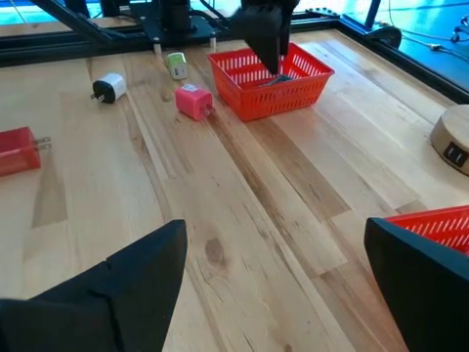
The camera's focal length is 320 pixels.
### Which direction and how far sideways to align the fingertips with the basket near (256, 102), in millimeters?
7 millimetres left

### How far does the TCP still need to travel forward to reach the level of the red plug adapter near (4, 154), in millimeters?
213 millimetres

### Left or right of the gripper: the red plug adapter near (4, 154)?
Left

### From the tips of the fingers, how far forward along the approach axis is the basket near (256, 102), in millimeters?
330 millimetres

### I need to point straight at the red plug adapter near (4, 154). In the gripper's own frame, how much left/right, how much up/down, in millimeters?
268 millimetres left / 37 millimetres down

